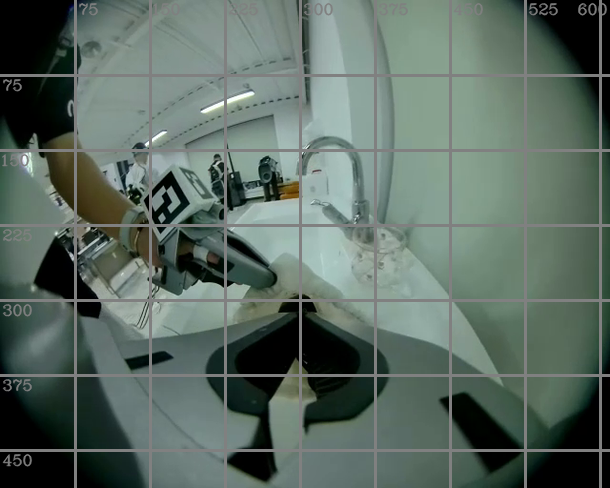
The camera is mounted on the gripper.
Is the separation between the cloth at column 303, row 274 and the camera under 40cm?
yes

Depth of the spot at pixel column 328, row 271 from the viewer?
46.0cm

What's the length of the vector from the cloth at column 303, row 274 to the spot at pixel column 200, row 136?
633.0cm

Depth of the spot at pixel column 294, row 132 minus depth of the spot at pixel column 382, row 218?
309.6cm

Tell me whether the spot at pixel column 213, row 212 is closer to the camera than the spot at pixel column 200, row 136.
yes

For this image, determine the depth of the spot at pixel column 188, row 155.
395.3cm

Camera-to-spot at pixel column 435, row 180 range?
27.8cm

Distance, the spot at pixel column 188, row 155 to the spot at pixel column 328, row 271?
656.3cm

